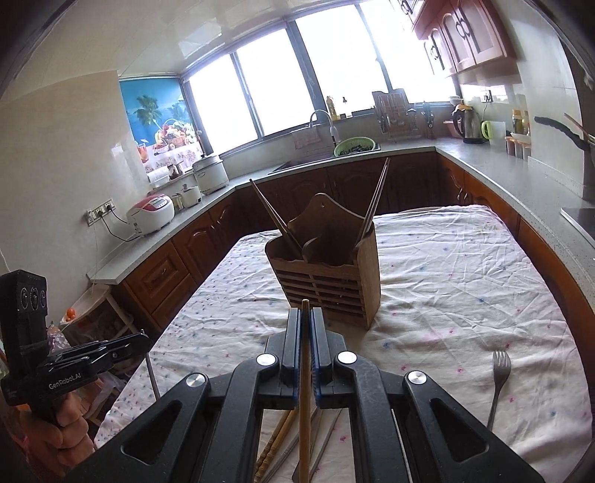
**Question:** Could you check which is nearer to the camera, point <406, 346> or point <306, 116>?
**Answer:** point <406, 346>

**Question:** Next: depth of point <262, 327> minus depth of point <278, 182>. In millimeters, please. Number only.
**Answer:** -1138

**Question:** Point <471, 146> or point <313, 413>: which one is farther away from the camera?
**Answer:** point <471, 146>

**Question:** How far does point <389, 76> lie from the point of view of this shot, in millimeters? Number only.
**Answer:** 1428

